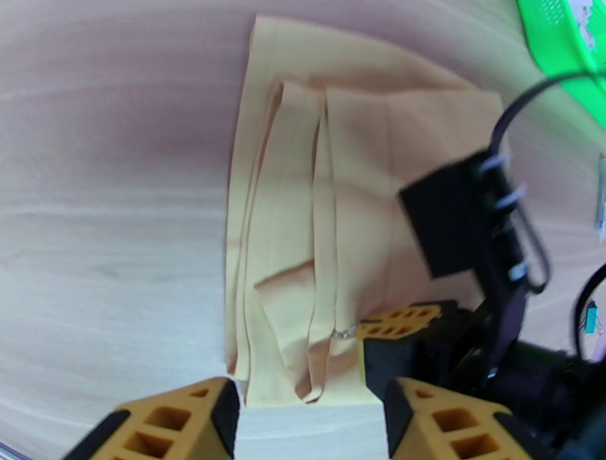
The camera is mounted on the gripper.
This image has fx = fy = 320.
How far is the point at 257,422 from where the picture was taken (centimeters)? Answer: 21.5 cm or so.
How far is the point at 524,66 from where the picture was taken (centimeters)? Answer: 25.2 cm or so.
How far is the point at 207,38 from where the picture was taken (centimeters)? Answer: 17.7 cm or so.
How far is the point at 398,283 from where the picture was taken (centimeters)? Answer: 22.9 cm or so.
How far is the point at 412,436 from where the picture was taken (centimeters)? Answer: 6.4 cm or so.
How far is the point at 288,275 from where the picture was taken (centimeters)? Answer: 20.9 cm or so.
